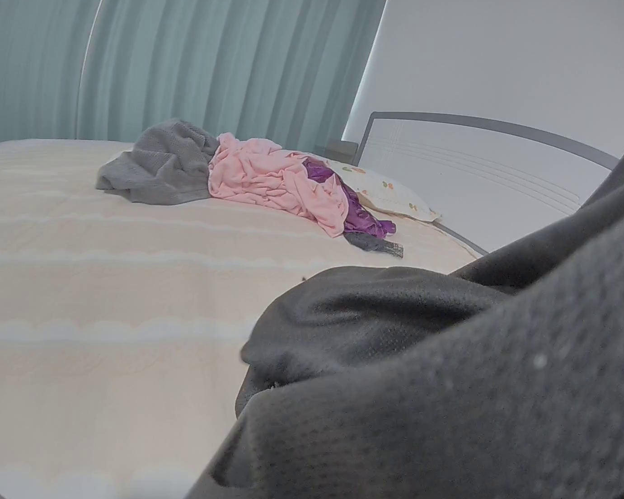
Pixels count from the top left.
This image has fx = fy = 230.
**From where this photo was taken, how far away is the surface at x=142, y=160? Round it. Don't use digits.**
twenty-six centimetres

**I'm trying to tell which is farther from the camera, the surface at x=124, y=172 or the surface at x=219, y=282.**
the surface at x=124, y=172

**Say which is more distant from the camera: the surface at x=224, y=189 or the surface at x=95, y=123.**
the surface at x=95, y=123

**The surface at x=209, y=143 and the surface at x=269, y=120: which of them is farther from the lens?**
the surface at x=269, y=120

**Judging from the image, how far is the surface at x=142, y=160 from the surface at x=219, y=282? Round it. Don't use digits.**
twenty-four centimetres

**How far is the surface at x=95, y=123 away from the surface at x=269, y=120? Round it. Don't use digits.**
one hundred six centimetres

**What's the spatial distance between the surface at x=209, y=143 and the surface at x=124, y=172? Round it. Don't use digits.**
fourteen centimetres

